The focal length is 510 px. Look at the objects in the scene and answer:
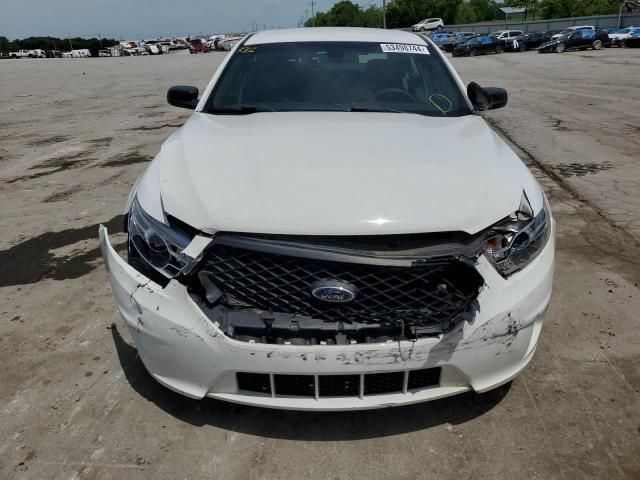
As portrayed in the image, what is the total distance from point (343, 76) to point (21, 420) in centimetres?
267

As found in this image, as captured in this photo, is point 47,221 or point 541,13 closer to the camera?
point 47,221

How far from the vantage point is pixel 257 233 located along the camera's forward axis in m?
1.88

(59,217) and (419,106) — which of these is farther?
(59,217)

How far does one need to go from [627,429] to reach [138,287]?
7.00ft

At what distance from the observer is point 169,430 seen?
7.27ft

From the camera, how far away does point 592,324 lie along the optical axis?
117 inches

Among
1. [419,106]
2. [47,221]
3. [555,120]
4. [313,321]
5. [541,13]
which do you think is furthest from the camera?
[541,13]

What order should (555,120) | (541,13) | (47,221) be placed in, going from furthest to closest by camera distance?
1. (541,13)
2. (555,120)
3. (47,221)

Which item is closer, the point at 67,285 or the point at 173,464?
the point at 173,464

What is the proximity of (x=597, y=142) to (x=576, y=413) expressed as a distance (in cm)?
632

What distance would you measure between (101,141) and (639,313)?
7.91 meters

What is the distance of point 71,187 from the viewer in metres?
5.79

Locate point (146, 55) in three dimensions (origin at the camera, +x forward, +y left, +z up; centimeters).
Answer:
(6275, 2137, 2273)

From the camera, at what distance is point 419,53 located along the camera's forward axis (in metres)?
3.64

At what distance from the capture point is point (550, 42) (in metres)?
33.6

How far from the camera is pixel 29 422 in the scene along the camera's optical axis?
7.49 ft

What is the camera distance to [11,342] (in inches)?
114

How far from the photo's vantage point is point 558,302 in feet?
10.5

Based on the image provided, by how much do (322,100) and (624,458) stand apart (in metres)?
2.45

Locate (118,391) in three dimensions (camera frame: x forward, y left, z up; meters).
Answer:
(2.46, 0.97, -0.73)

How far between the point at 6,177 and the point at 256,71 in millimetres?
4466

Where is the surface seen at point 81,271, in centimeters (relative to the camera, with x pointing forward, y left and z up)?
(371, 173, -23)
